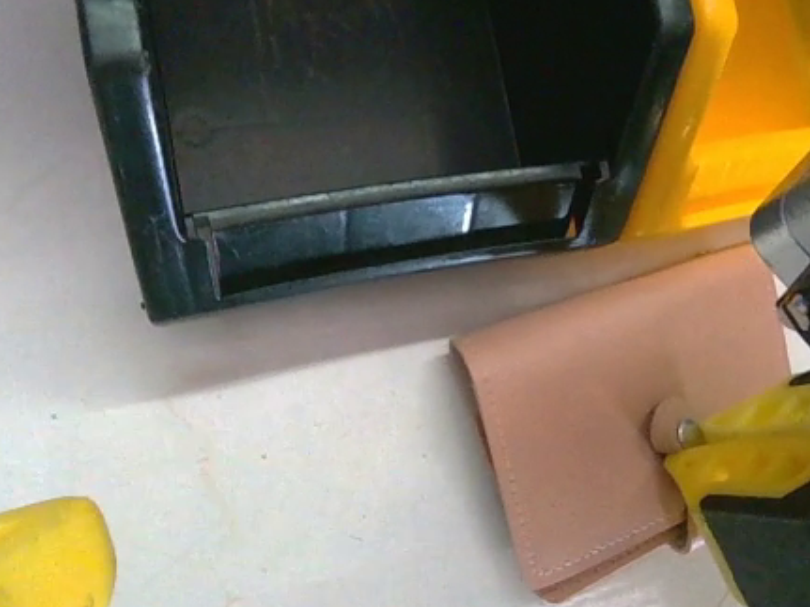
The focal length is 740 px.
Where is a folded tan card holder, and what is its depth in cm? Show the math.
Pixel: (587, 391)
Edge pixels: (602, 290), (677, 526)
Apparent size = sqrt((677 - 602)^2 + (526 - 290)^2) = 248 px
True size ≈ 7.3 cm
Distance = focal length * true size / apparent size = 740 * 7.3 / 248 = 21.8 cm
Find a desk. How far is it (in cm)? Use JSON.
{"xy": [14, 373], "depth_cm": 17.4}
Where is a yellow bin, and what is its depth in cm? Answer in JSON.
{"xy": [709, 91], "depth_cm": 17.2}
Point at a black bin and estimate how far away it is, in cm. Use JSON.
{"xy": [108, 91], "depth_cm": 12.0}
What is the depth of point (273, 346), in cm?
19.5
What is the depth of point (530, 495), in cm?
20.6
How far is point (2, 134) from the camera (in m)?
0.180
